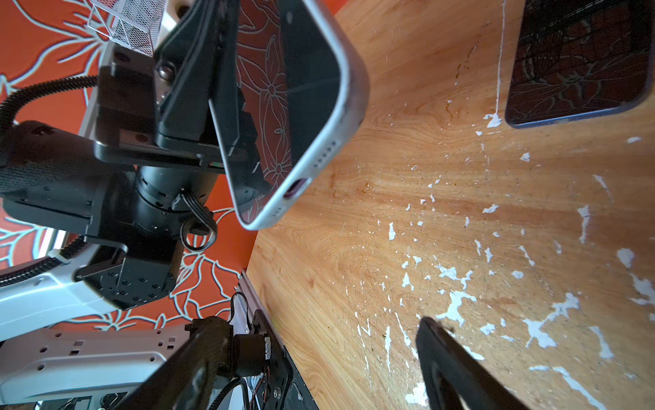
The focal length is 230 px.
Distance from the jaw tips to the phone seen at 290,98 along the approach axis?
1.6 cm
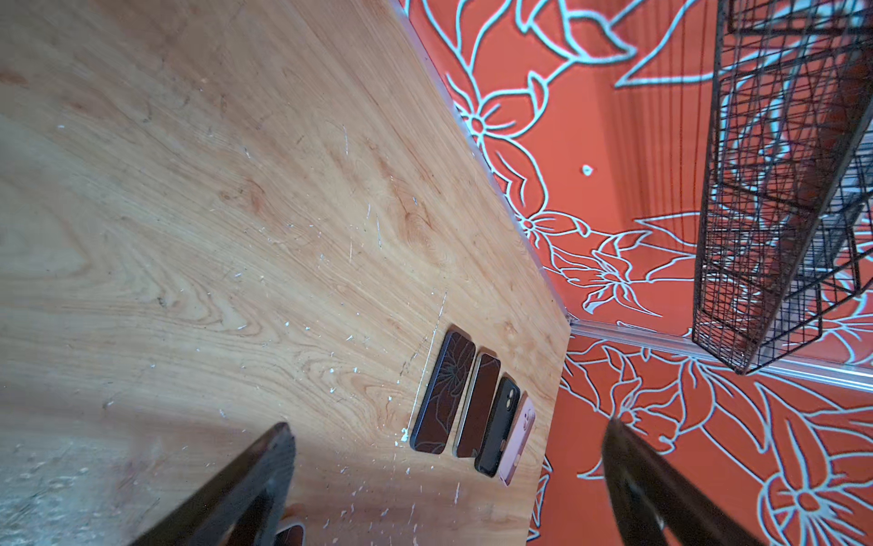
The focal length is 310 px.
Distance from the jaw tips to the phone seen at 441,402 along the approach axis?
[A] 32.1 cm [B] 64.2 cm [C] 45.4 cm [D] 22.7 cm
D
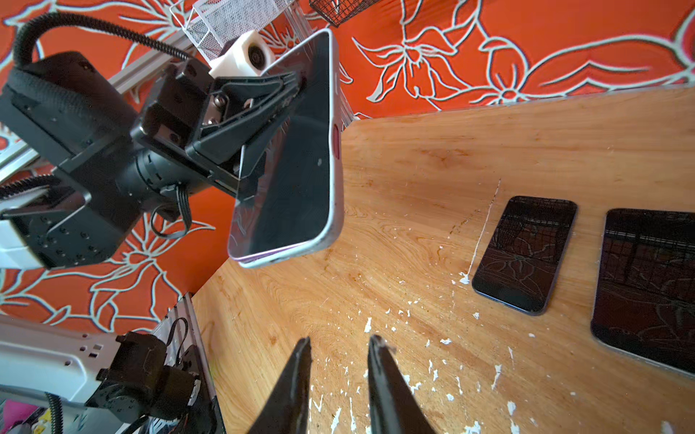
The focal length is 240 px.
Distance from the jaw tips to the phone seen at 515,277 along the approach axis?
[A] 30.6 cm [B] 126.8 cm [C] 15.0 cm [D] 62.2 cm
C
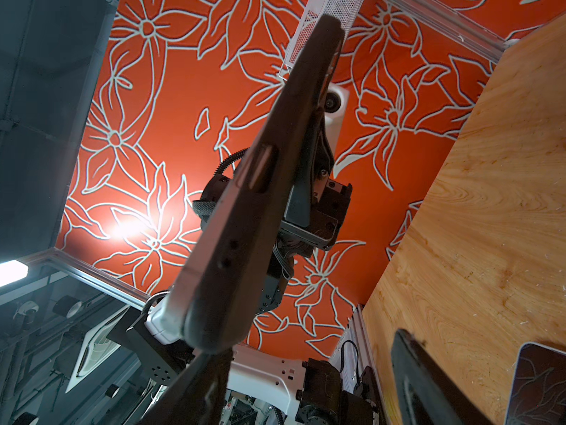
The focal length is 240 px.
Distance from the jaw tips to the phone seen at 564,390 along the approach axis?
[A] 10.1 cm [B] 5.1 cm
B
